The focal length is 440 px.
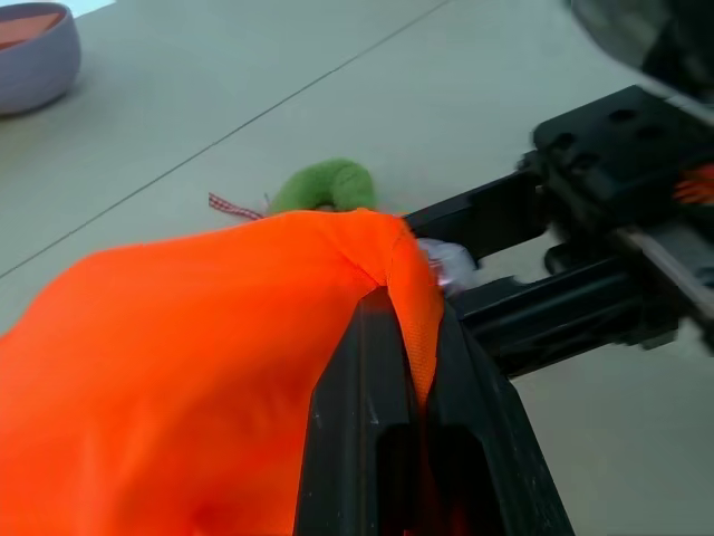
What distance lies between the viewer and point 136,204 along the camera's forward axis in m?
0.28

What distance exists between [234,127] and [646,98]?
0.919 feet

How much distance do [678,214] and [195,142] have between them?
0.30 meters

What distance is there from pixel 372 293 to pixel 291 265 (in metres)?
0.03

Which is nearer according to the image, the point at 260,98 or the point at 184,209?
the point at 184,209

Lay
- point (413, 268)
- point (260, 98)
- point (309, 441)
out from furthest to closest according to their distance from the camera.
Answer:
point (260, 98) > point (413, 268) > point (309, 441)

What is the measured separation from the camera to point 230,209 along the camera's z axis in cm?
26.3

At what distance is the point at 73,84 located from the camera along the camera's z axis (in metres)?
0.38

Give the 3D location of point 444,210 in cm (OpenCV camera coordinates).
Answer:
(2.6, -1.7, 12.7)

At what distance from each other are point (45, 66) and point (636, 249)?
1.424ft

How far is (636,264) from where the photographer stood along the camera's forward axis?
9.8cm

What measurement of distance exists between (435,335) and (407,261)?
2.0 cm

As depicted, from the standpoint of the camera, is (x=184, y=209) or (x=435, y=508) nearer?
(x=435, y=508)

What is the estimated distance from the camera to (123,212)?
0.893ft

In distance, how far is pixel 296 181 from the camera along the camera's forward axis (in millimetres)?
247

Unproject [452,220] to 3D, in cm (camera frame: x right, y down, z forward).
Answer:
(2.7, -1.4, 12.6)

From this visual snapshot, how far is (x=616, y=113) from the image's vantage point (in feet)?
0.38

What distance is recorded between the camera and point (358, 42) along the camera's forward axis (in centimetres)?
41.2

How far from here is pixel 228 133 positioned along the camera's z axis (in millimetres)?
325

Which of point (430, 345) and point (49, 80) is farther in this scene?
point (49, 80)

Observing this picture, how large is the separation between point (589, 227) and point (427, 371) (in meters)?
0.07

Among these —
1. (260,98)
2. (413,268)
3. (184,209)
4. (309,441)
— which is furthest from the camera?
(260,98)

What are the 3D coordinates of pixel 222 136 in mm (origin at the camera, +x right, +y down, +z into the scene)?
(-98, -98, 322)
